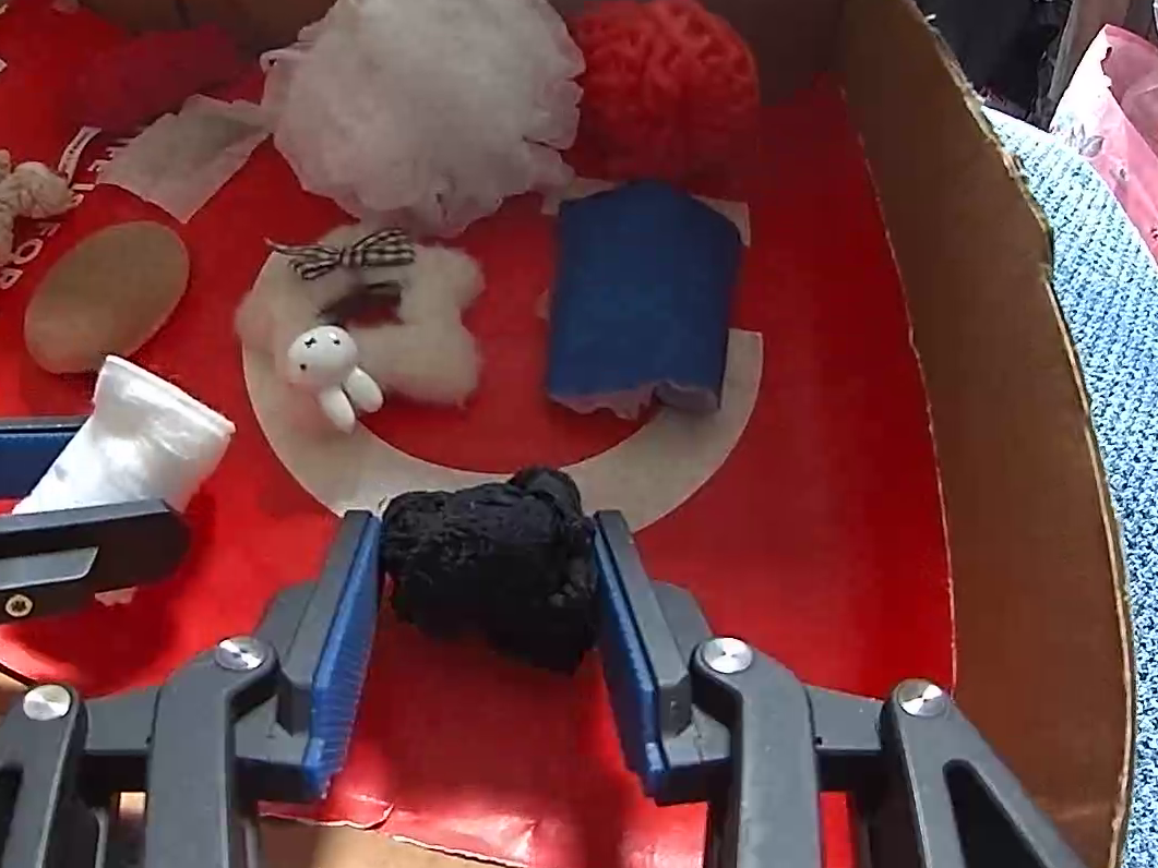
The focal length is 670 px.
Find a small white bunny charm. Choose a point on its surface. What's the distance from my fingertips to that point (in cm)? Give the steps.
Where the fingertips would meet: pixel (486, 547), depth: about 12.9 cm
Small white bunny charm: pixel (324, 359), depth: about 13.7 cm
Ahead = object depth - fingertip depth = 13.7 - 12.9 = 0.8 cm
Right of the fingertips: about -3.4 cm
Down from the fingertips: about -3.7 cm
Straight-line distance = sqrt(ahead^2 + right^2 + down^2) = sqrt(0.8^2 + (-3.4)^2 + (-3.7)^2) = 5.1 cm
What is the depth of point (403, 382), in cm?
14.6
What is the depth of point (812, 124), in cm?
20.3
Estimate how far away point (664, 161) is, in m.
0.181
